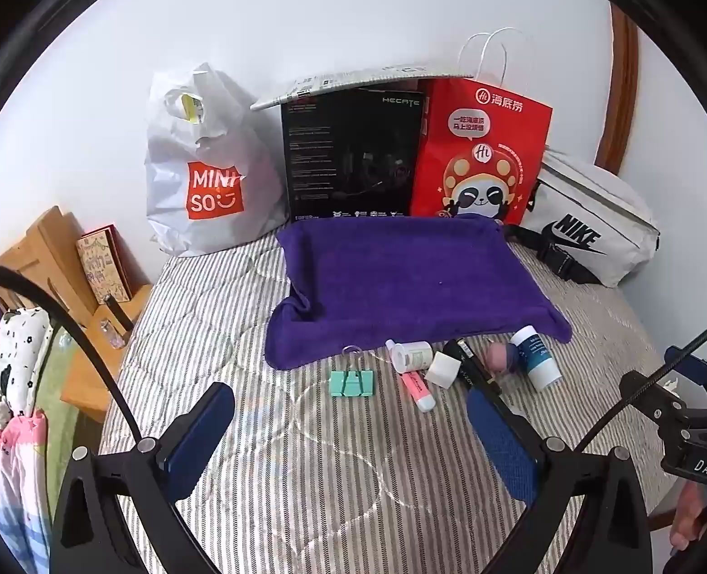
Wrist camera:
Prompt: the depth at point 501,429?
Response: approx. 7.5 centimetres

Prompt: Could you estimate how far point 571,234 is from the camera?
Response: approx. 40.2 centimetres

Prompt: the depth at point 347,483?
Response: approx. 19.7 centimetres

